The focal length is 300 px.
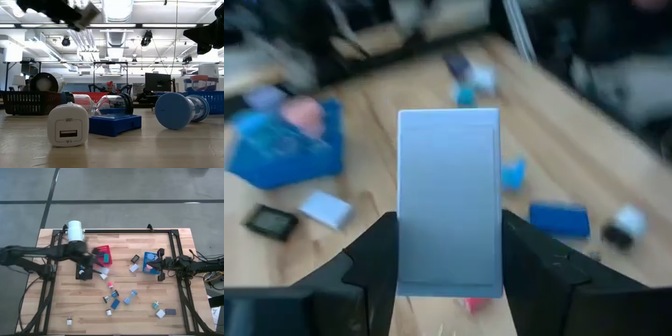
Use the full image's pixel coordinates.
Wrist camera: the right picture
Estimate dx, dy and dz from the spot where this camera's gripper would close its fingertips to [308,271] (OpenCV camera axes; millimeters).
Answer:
(-159, 98, 218)

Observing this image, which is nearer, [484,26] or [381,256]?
[381,256]

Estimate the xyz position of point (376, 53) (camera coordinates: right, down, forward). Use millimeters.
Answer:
(-148, -235, 611)

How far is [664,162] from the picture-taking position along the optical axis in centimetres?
40.9

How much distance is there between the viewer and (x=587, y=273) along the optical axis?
0.216ft

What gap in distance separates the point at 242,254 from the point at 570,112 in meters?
0.500

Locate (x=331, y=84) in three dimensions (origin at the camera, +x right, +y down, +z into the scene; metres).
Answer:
(-0.229, -0.163, 0.570)

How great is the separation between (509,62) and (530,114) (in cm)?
15.7

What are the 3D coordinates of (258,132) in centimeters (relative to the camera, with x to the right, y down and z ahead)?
(-23.7, -4.4, 35.4)

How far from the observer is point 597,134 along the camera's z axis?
0.452 metres

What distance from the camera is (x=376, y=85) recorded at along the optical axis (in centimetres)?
56.8

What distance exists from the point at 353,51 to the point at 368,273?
0.650m

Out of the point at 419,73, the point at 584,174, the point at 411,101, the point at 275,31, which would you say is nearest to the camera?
the point at 275,31

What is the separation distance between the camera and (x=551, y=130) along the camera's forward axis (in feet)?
1.520

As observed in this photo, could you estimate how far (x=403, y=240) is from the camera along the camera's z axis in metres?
0.099

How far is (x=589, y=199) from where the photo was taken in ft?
1.243

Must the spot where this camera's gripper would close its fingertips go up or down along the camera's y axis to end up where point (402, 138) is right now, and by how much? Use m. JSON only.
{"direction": "up", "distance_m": 0.031}

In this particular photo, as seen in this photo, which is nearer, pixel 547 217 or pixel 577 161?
pixel 547 217

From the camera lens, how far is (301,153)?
38.5 cm

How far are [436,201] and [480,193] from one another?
0.015 meters

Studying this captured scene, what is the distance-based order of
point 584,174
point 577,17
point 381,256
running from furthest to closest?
point 577,17
point 584,174
point 381,256

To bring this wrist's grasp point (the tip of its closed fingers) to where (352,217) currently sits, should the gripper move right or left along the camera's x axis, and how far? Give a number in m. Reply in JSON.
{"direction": "left", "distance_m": 0.122}

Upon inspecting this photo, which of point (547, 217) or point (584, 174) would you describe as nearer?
point (547, 217)

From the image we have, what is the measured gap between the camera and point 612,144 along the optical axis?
436mm

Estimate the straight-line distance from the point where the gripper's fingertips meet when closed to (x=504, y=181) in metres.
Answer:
0.278

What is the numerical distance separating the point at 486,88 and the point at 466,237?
456 millimetres

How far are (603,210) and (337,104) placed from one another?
1.254 ft
